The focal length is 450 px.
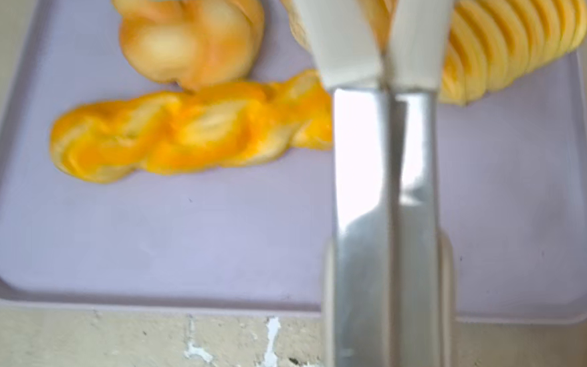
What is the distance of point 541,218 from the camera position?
0.927ft

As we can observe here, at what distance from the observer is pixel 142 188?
0.304 meters

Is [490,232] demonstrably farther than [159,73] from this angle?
No

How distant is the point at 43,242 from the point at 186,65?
0.414ft

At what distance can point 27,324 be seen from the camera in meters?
0.285

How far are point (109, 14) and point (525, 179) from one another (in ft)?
1.006

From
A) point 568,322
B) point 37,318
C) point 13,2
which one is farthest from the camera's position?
point 13,2

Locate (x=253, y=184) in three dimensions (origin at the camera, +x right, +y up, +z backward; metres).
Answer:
(-0.022, -0.001, -0.301)

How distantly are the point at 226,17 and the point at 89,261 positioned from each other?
0.515 ft

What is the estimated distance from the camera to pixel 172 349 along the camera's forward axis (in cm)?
27.5

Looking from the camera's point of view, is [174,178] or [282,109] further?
[174,178]

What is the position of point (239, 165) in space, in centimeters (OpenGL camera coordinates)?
(-3.0, 1.0, -29.6)

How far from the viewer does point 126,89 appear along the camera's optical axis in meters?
0.327

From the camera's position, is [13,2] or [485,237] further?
[13,2]

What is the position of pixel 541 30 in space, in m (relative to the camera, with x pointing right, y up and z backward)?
(0.172, 0.100, -0.287)

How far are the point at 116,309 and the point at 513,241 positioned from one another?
0.242 meters

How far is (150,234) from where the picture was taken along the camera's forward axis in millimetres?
294

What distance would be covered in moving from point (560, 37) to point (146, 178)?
0.292m

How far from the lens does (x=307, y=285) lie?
27.9cm

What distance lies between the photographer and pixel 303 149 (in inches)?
12.06

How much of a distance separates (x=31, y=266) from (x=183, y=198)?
0.087 metres

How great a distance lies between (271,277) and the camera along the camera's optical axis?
0.282 meters

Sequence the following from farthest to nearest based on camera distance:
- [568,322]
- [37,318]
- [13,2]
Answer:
[13,2], [37,318], [568,322]
